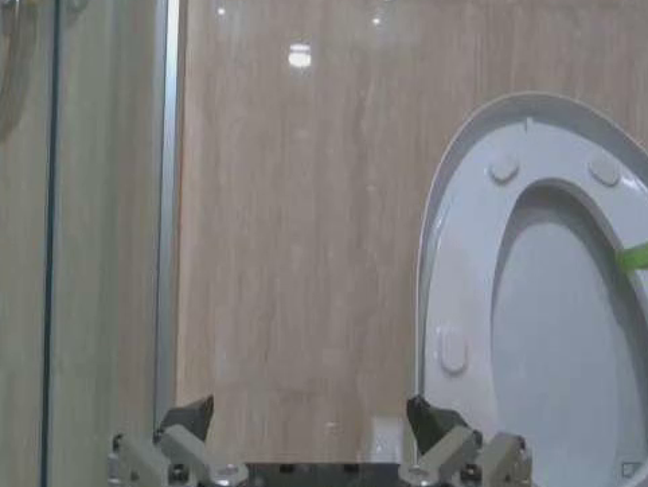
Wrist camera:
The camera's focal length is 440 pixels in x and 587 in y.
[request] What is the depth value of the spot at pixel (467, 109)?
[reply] I'd estimate 90.3 cm.
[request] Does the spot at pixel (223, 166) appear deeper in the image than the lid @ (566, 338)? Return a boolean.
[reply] True
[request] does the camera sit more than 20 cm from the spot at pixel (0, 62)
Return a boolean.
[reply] True
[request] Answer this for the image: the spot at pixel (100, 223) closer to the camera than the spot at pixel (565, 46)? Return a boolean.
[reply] True
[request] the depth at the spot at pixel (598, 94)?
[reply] I'd say 91.6 cm.
